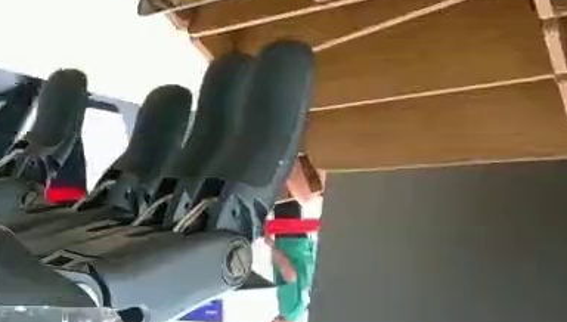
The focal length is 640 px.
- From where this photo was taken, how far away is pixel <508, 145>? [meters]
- 0.237 meters.
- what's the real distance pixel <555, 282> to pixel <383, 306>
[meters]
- 0.071 meters.
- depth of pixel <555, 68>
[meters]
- 0.202 meters.
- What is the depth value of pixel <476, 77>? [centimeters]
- 21.4 centimeters.
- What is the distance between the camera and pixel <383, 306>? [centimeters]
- 30.2 centimeters.
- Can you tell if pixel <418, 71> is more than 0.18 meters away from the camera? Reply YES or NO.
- YES.
